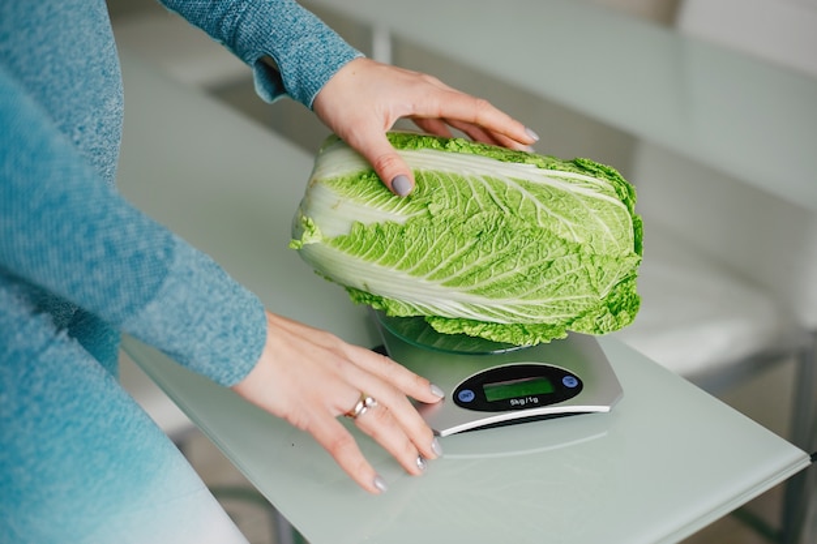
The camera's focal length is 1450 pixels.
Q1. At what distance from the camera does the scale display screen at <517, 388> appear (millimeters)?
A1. 1056

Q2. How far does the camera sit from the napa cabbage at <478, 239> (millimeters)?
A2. 1021

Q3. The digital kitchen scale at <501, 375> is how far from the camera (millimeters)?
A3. 1063

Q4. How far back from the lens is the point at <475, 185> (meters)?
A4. 1.047

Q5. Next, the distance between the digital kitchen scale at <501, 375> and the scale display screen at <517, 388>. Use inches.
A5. 0.6

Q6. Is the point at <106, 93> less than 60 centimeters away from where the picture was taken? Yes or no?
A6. no

